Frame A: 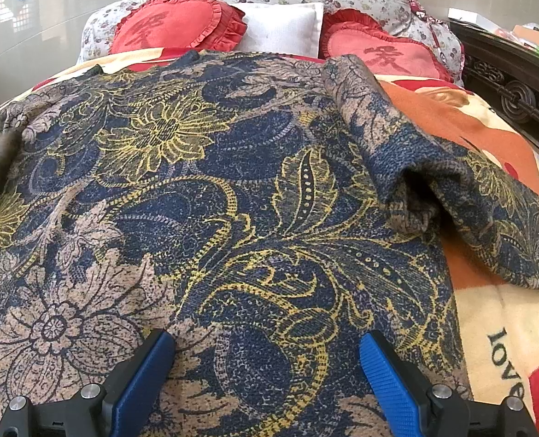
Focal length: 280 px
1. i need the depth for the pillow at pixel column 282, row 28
0.619 m
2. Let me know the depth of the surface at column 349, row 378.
0.090 m
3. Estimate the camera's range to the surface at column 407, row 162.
0.109 m
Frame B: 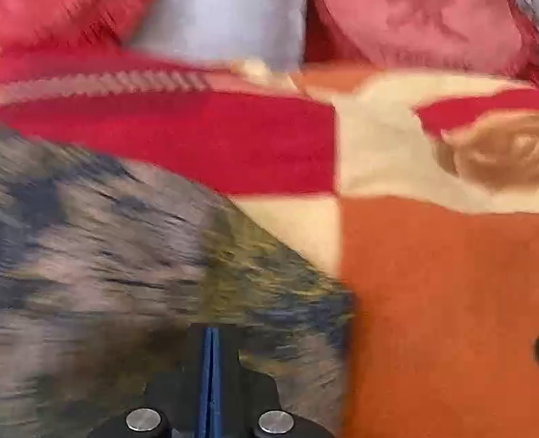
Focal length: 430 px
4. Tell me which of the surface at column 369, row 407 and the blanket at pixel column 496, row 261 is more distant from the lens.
The blanket at pixel column 496, row 261
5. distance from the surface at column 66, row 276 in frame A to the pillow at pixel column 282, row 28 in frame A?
0.741 m
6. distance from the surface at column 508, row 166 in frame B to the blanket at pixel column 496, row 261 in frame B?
0.128 m
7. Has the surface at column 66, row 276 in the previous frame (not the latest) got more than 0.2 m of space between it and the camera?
No
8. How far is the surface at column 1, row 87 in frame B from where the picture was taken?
0.270 m
